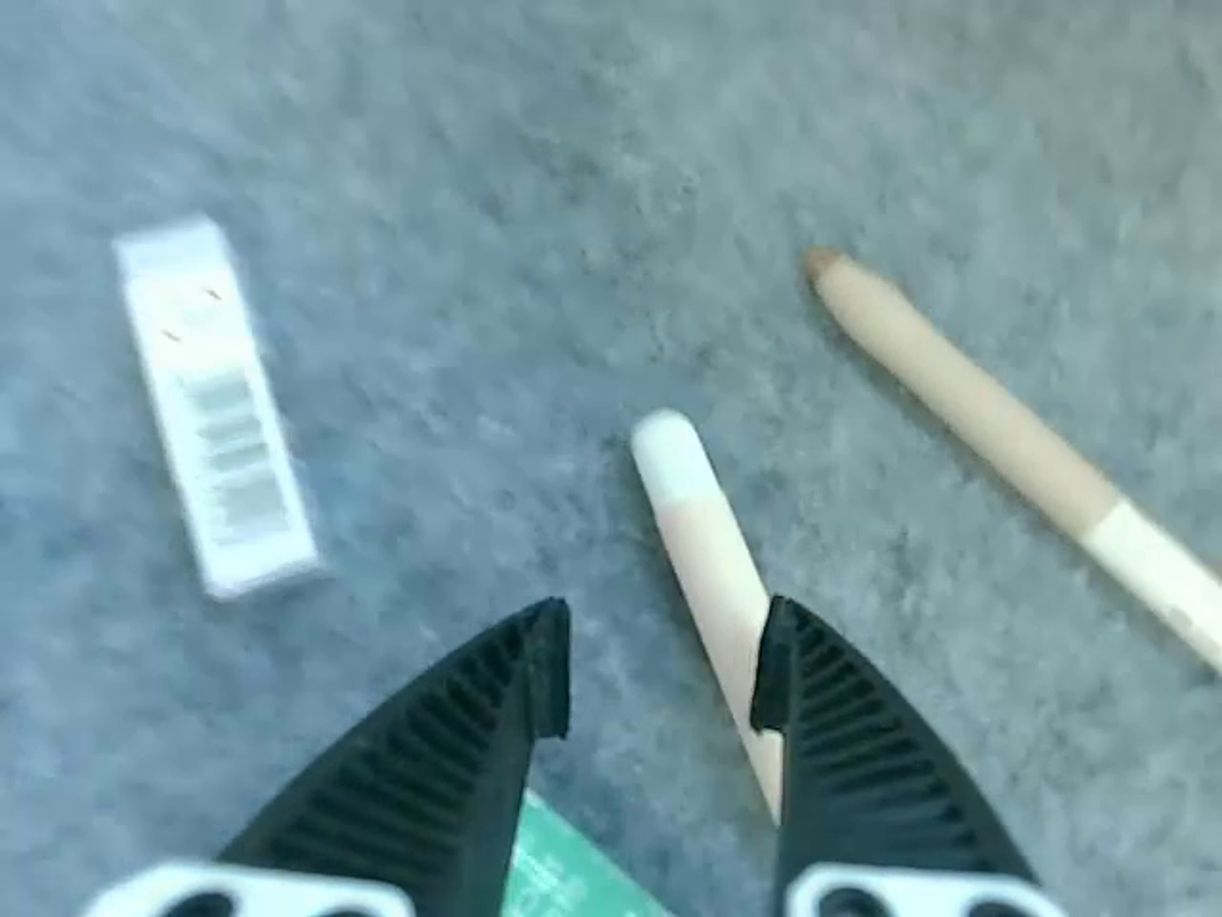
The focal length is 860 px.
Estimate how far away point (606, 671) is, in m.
0.129
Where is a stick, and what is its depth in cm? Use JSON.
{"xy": [709, 545], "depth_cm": 12.8}
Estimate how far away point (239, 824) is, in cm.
11.9
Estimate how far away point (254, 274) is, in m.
0.142
